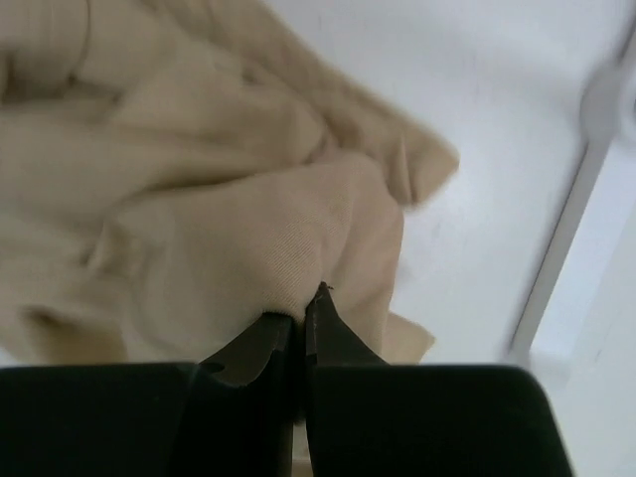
[request] Find the real distance, not the image one, between the spot at pixel <41, 202> and the spot at pixel <347, 55>.
[reply] About 17.7 centimeters
[request] Depth of the spot at pixel <216, 36> from the viewer?
[reply] About 20.6 centimeters
[request] What's the camera's distance to the spot at pixel <486, 41>?
[reply] About 23.6 centimeters
[request] What is the distance between the camera and the spot at pixel <347, 55>?
[reply] About 22.6 centimeters
[request] Please determine whether the spot at pixel <153, 290> is closer to the camera than the spot at pixel <619, 283>.
[reply] Yes
